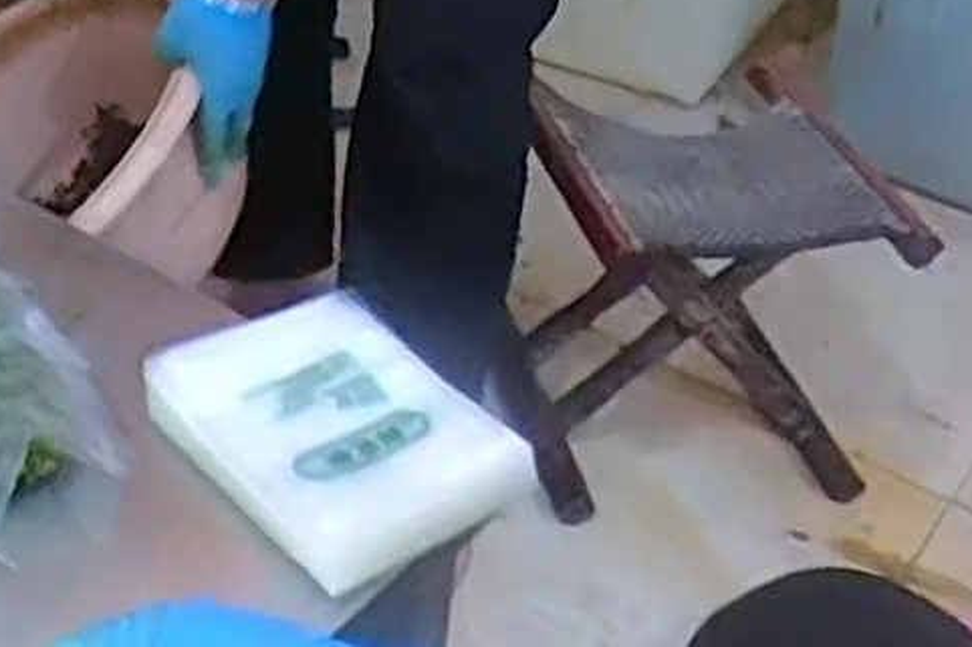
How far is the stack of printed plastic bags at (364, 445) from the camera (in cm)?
59.5
